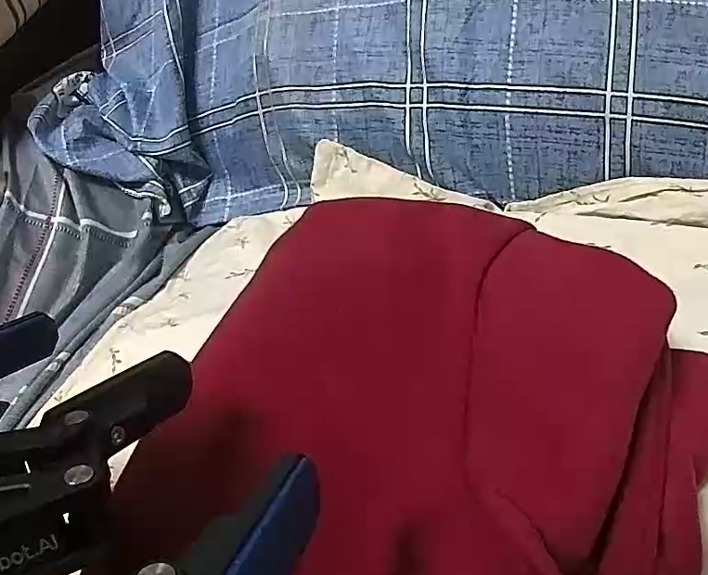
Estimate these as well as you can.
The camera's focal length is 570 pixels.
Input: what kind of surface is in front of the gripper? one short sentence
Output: it looks like a bed or similar soft surface covered with a cream patterned sheet.
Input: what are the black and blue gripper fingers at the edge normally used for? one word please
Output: grasping
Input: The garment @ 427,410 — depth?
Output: 17.6 centimetres.
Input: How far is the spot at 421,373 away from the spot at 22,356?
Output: 16.0 centimetres.
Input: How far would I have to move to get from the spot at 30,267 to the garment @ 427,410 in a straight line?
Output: 42.8 centimetres.
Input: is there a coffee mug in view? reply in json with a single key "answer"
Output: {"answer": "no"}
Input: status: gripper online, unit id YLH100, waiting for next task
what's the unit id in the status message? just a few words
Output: unit id YLH100
